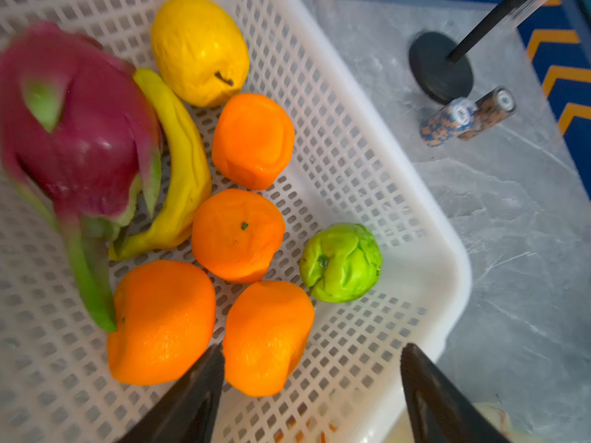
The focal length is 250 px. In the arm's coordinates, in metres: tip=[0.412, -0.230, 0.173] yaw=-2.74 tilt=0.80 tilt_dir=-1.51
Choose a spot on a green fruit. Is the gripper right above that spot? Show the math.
Green fruit: pixel (341, 262)
Spot straight below the gripper: (274, 332)
Offset right in the image: about 0.051 m
Offset up in the image: about 0.043 m
Image right, in the arm's axes = (cos(yaw), sin(yaw)) = (cos(-2.74), sin(-2.74)) = (-0.920, -0.391)
Image up, in the arm's axes = (-sin(yaw), cos(yaw)) = (0.391, -0.920)
Move = offset right * image right + offset up * image up = 0.051 * (-0.920, -0.391) + 0.043 * (0.391, -0.920) = (-0.030, -0.060) m
Goal = tip + move = (0.412, -0.230) + (-0.030, -0.060) = (0.382, -0.290) m
Distance to move = sqrt((-0.030)^2 + (-0.060)^2) = 0.067 m
Lined up (within 0.02 m)? 0.067 >= 0.02, so no
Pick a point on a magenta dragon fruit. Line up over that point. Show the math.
Magenta dragon fruit: pixel (77, 130)
Spot straight below the gripper: (274, 332)
Offset right in the image: about -0.124 m
Offset up in the image: about 0.112 m
Image right, in the arm's axes = (cos(yaw), sin(yaw)) = (cos(-2.74), sin(-2.74)) = (-0.920, -0.391)
Image up, in the arm's axes = (-sin(yaw), cos(yaw)) = (0.391, -0.920)
Move = offset right * image right + offset up * image up = -0.124 * (-0.920, -0.391) + 0.112 * (0.391, -0.920) = (0.158, -0.055) m
Goal = tip + move = (0.412, -0.230) + (0.158, -0.055) = (0.570, -0.285) m
Distance to move = sqrt(0.158^2 + (-0.055)^2) = 0.167 m
Already lined up (within 0.02 m)? 0.167 >= 0.02, so no
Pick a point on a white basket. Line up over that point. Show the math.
White basket: pixel (453, 264)
Spot straight below the gripper: (274, 332)
Offset right in the image: about 0.130 m
Offset up in the image: about 0.042 m
Image right, in the arm's axes = (cos(yaw), sin(yaw)) = (cos(-2.74), sin(-2.74)) = (-0.920, -0.391)
Image up, in the arm's axes = (-sin(yaw), cos(yaw)) = (0.391, -0.920)
Move = offset right * image right + offset up * image up = 0.130 * (-0.920, -0.391) + 0.042 * (0.391, -0.920) = (-0.103, -0.089) m
Goal = tip + move = (0.412, -0.230) + (-0.103, -0.089) = (0.309, -0.319) m
Distance to move = sqrt((-0.103)^2 + (-0.089)^2) = 0.136 m
Already lined up (within 0.02 m)? 0.136 >= 0.02, so no
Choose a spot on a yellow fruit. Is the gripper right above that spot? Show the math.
Yellow fruit: pixel (199, 50)
Spot straight below the gripper: (274, 332)
Offset right in the image: about -0.065 m
Offset up in the image: about 0.188 m
Image right, in the arm's axes = (cos(yaw), sin(yaw)) = (cos(-2.74), sin(-2.74)) = (-0.920, -0.391)
Image up, in the arm's axes = (-sin(yaw), cos(yaw)) = (0.391, -0.920)
Move = offset right * image right + offset up * image up = -0.065 * (-0.920, -0.391) + 0.188 * (0.391, -0.920) = (0.133, -0.148) m
Goal = tip + move = (0.412, -0.230) + (0.133, -0.148) = (0.545, -0.378) m
Distance to move = sqrt(0.133^2 + (-0.148)^2) = 0.199 m
Lined up (within 0.02 m)? 0.199 >= 0.02, so no
